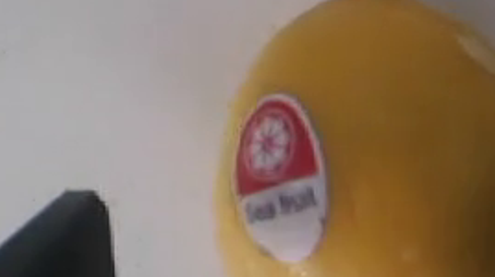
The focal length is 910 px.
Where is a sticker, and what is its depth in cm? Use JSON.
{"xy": [279, 181], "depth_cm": 12.7}
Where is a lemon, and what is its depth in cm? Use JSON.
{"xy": [390, 196], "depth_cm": 12.2}
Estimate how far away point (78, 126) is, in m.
0.176
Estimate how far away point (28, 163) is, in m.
0.176
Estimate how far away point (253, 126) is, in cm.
13.3
